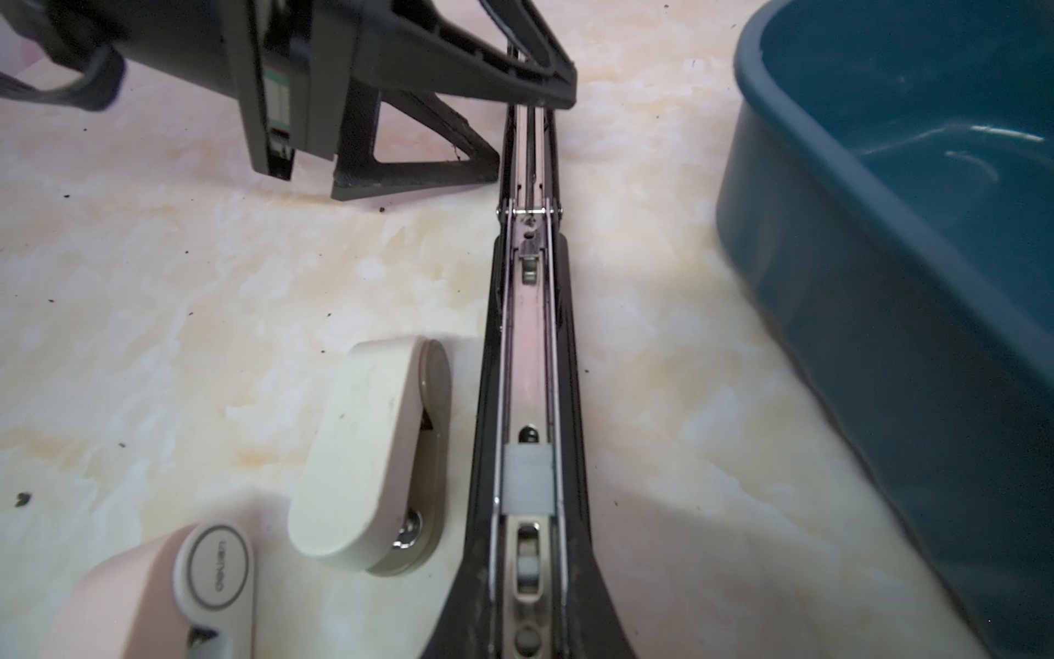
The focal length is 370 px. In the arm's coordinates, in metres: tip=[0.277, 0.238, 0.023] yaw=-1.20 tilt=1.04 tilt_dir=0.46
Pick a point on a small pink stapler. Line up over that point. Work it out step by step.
Small pink stapler: pixel (170, 593)
Spot straight below the gripper: (519, 541)
Offset right in the picture ≈ -0.088 m
Offset up in the picture ≈ -0.010 m
Picture right, in the arm's axes = (cos(yaw), sin(yaw)) = (cos(-1.20), sin(-1.20)) = (0.362, -0.932)
Picture up, in the arm's axes = (-sin(yaw), cos(yaw)) = (0.932, 0.362)
Move = offset right × picture right + offset up × picture up = -0.088 × (0.362, -0.932) + (-0.010) × (0.932, 0.362) = (-0.041, 0.078) m
Goal = tip + move = (0.277, 0.238) + (-0.041, 0.078) = (0.236, 0.316) m
Distance to move = √((-0.041)² + 0.078²) = 0.088 m
Lined up to begin with (within 0.02 m)? 0.088 ≥ 0.02, so no
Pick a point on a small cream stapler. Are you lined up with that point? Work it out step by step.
Small cream stapler: pixel (370, 450)
Spot straight below the gripper: (519, 541)
Offset right in the picture ≈ -0.035 m
Offset up in the picture ≈ 0.018 m
Picture right, in the arm's axes = (cos(yaw), sin(yaw)) = (cos(-1.20), sin(-1.20)) = (0.362, -0.932)
Picture up, in the arm's axes = (-sin(yaw), cos(yaw)) = (0.932, 0.362)
Move = offset right × picture right + offset up × picture up = -0.035 × (0.362, -0.932) + 0.018 × (0.932, 0.362) = (0.004, 0.039) m
Goal = tip + move = (0.277, 0.238) + (0.004, 0.039) = (0.281, 0.277) m
Distance to move = √(0.004² + 0.039²) = 0.039 m
Lined up (within 0.02 m)? 0.039 ≥ 0.02, so no
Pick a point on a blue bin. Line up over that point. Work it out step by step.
Blue bin: pixel (856, 228)
Spot straight below the gripper: (519, 541)
Offset right in the picture ≈ 0.078 m
Offset up in the picture ≈ 0.050 m
Picture right, in the arm's axes = (cos(yaw), sin(yaw)) = (cos(-1.20), sin(-1.20)) = (0.362, -0.932)
Picture up, in the arm's axes = (-sin(yaw), cos(yaw)) = (0.932, 0.362)
Move = offset right × picture right + offset up × picture up = 0.078 × (0.362, -0.932) + 0.050 × (0.932, 0.362) = (0.075, -0.055) m
Goal = tip + move = (0.277, 0.238) + (0.075, -0.055) = (0.352, 0.183) m
Distance to move = √(0.075² + (-0.055)²) = 0.093 m
Lined up to begin with (within 0.02 m)? 0.093 ≥ 0.02, so no
